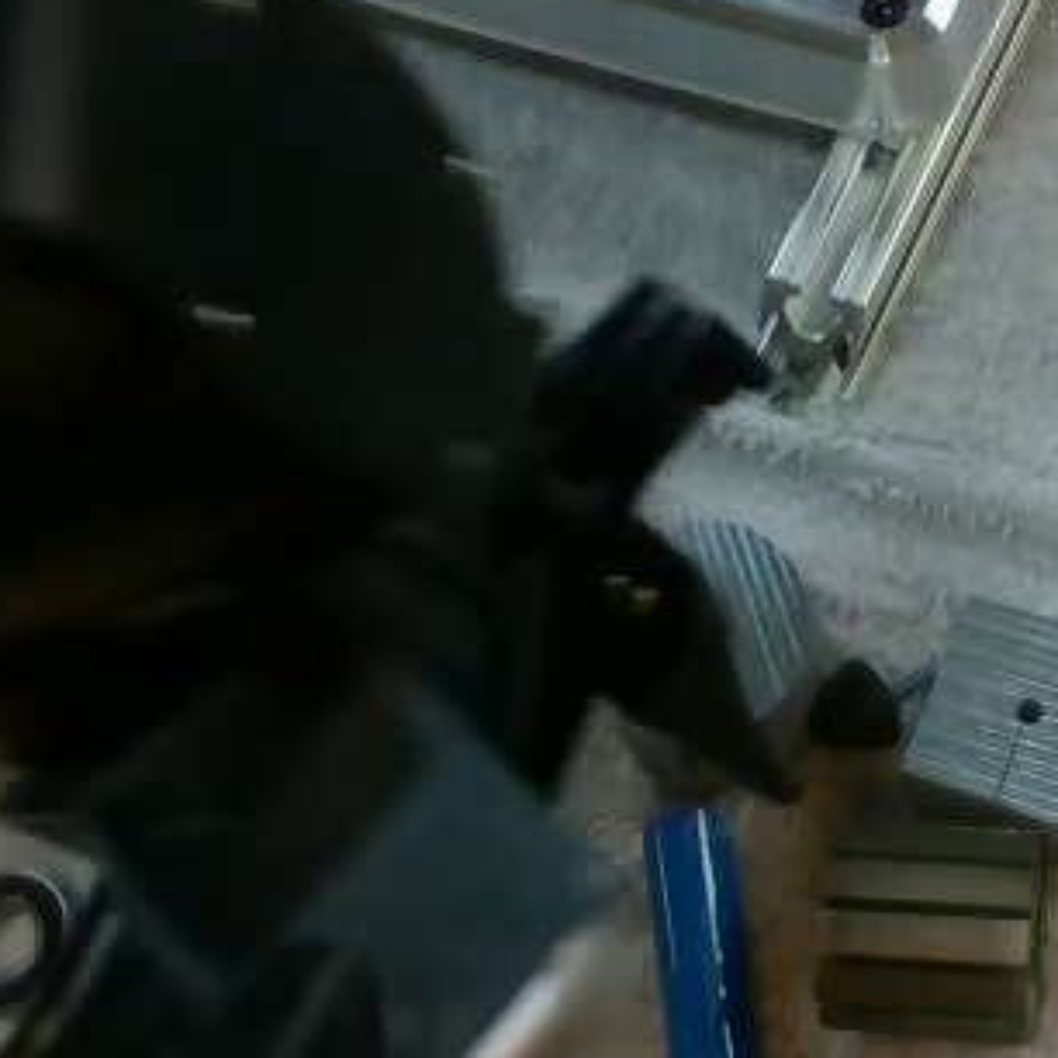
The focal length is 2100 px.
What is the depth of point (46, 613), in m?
0.250
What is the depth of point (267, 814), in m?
0.259
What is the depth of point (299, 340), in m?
0.226
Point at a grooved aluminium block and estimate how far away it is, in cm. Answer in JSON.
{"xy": [1032, 727], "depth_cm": 40.4}
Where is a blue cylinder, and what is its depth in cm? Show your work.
Pixel: (693, 890)
Edges: (657, 984), (747, 973)
Span in pixels = sqrt((747 - 657)^2 + (984 - 973)^2) = 91 px
Physical span ≈ 1.8 cm
Distance from the camera = focal length * physical span / span in pixels = 2100 * 1.8 / 91 = 41.5 cm
